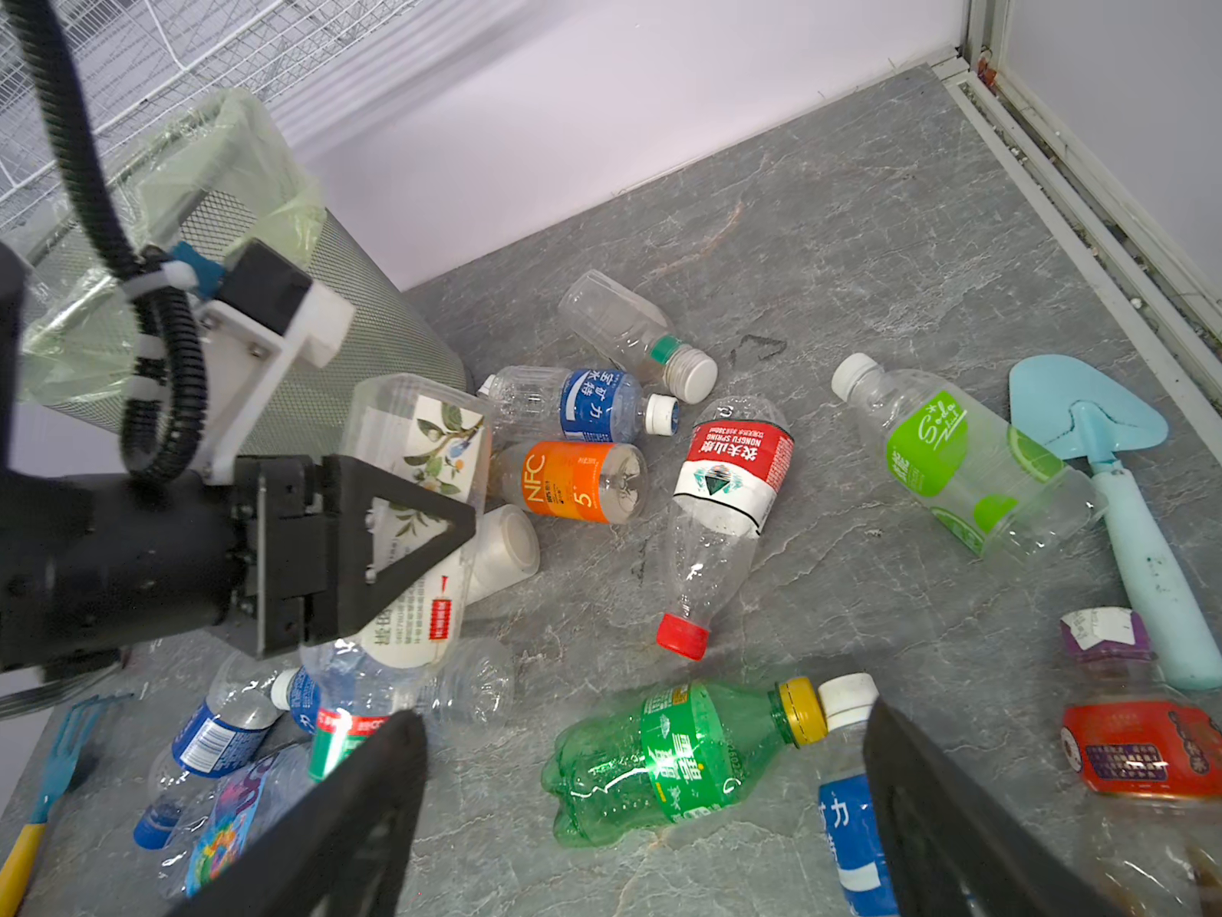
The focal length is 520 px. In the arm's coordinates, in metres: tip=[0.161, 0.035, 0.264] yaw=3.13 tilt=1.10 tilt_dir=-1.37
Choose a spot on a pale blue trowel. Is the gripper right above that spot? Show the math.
Pale blue trowel: at (1078, 413)
Where the gripper would land: (814, 784)
Gap right in the image: about 0.185 m
Gap up in the image: about 0.168 m
Image right, in the arm's axes = (cos(yaw), sin(yaw)) = (cos(3.13), sin(3.13)) = (-1.000, 0.012)
Image up, in the arm's axes = (-sin(yaw), cos(yaw)) = (-0.012, -1.000)
Move = gap right * image right + gap up * image up = 0.185 * (-1.000, 0.012) + 0.168 * (-0.012, -1.000) = (-0.187, -0.166) m
New position = tip + move = (0.161, 0.035) + (-0.187, -0.166) = (-0.026, -0.131) m
Length of the move = sqrt((-0.187)^2 + (-0.166)^2) = 0.250 m
Lined up (within 0.02 m)? 0.250 >= 0.02, so no
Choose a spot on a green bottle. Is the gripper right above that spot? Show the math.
Green bottle: at (654, 765)
Where the gripper would land: (814, 784)
Gap right in the image: about -0.073 m
Gap up in the image: about 0.008 m
Image right, in the arm's axes = (cos(yaw), sin(yaw)) = (cos(3.13), sin(3.13)) = (-1.000, 0.012)
Image up, in the arm's axes = (-sin(yaw), cos(yaw)) = (-0.012, -1.000)
Move = gap right * image right + gap up * image up = -0.073 * (-1.000, 0.012) + 0.008 * (-0.012, -1.000) = (0.073, -0.009) m
New position = tip + move = (0.161, 0.035) + (0.073, -0.009) = (0.234, 0.026) m
Length of the move = sqrt(0.073^2 + (-0.009)^2) = 0.074 m
Lined up (within 0.02 m)? 0.074 >= 0.02, so no
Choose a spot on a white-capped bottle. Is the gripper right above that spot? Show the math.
White-capped bottle: at (614, 318)
Where the gripper would land: (814, 784)
Gap right in the image: about -0.102 m
Gap up in the image: about 0.325 m
Image right, in the arm's axes = (cos(yaw), sin(yaw)) = (cos(3.13), sin(3.13)) = (-1.000, 0.012)
Image up, in the arm's axes = (-sin(yaw), cos(yaw)) = (-0.012, -1.000)
Move = gap right * image right + gap up * image up = -0.102 * (-1.000, 0.012) + 0.325 * (-0.012, -1.000) = (0.098, -0.326) m
New position = tip + move = (0.161, 0.035) + (0.098, -0.326) = (0.259, -0.291) m
Length of the move = sqrt(0.098^2 + (-0.326)^2) = 0.340 m
Lined up (within 0.02 m)? 0.340 >= 0.02, so no
